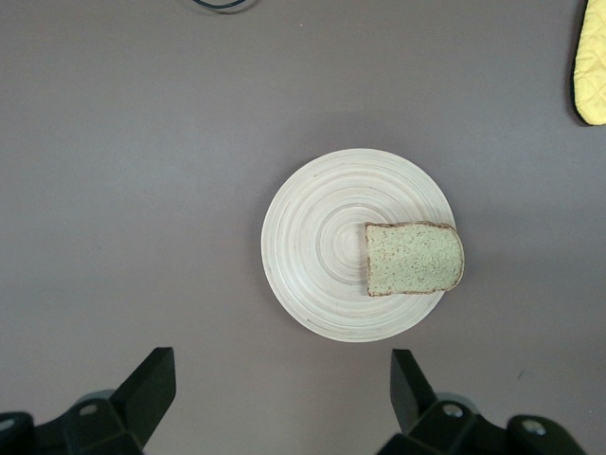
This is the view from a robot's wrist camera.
- With the camera at the origin and axes x forward, y left, z up, what are the coordinates of the bread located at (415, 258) in cm?
= (55.8, -16.6, -4.1)
